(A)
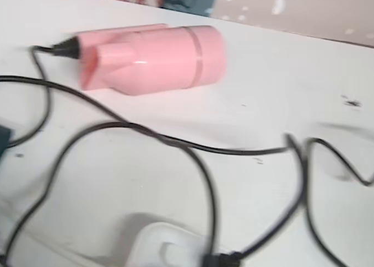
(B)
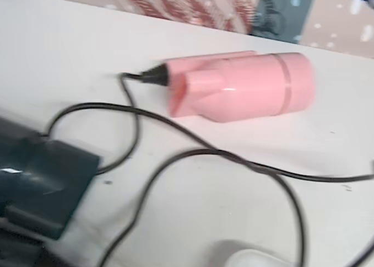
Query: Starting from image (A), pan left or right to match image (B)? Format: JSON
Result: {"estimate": "left"}
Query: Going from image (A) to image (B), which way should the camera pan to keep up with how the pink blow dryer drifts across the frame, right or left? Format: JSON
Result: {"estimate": "right"}
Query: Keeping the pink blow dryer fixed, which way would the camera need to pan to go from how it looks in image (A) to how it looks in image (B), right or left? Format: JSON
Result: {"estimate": "left"}
